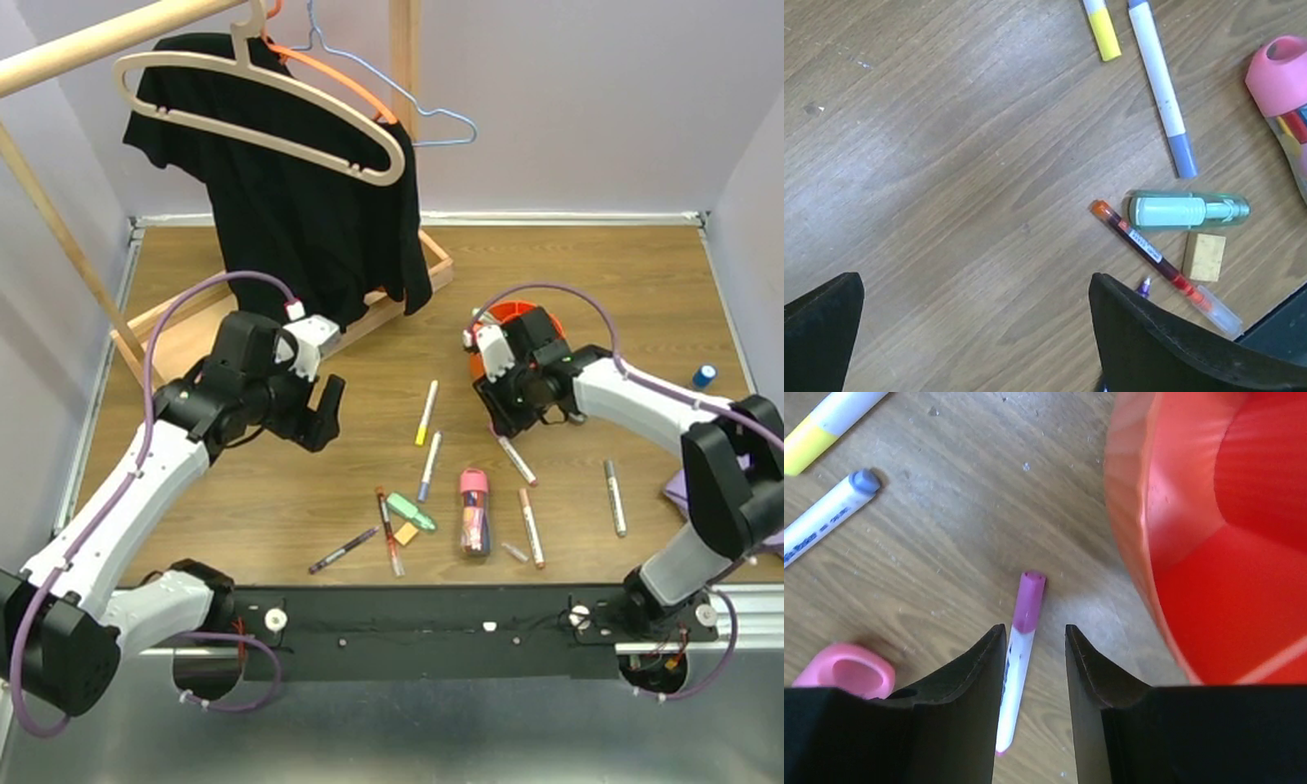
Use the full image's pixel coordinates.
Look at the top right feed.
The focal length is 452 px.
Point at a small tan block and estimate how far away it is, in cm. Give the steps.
Pixel: (1204, 257)
Edges: (1198, 282), (1207, 233)
Size in the image = sqrt((1207 - 1198)**2 + (282 - 233)**2) = 50 px
Physical size ~ 3.4 cm
Depth = focal length * physical size / size in the image = 452 * 3.4 / 50 = 30.7 cm
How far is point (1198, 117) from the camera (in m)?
0.31
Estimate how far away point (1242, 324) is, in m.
0.33
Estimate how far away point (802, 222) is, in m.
0.28
